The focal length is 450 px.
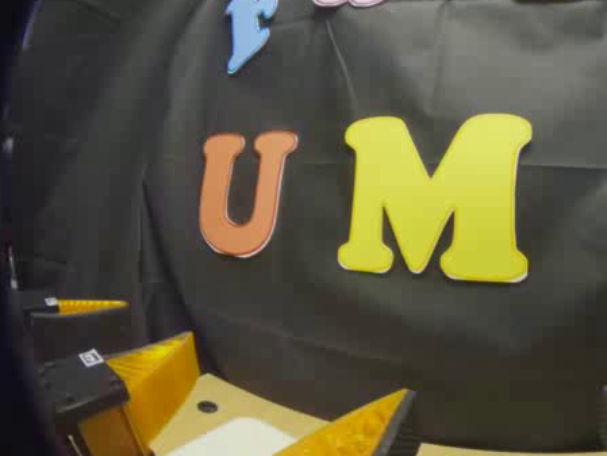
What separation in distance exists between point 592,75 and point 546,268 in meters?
0.407

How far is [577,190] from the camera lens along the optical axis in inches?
24.35

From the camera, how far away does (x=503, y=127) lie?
0.693 metres

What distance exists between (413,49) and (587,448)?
3.117 feet

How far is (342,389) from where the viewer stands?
87.4 cm

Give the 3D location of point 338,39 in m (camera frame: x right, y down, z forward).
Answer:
(0.043, -0.466, 0.915)

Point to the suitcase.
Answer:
[212, 453]

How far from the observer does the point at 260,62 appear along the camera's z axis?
1.059m

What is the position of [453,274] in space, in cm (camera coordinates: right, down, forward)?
(25.7, 9.0, 72.9)

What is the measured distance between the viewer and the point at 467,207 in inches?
28.36

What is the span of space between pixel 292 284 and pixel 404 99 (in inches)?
18.81

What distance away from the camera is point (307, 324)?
0.914m

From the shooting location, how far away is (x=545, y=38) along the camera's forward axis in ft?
2.193

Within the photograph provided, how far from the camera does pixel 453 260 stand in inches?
28.70

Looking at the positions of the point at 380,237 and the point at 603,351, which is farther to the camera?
the point at 380,237

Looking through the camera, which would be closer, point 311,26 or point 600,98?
point 600,98

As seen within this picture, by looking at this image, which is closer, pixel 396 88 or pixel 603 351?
pixel 603 351
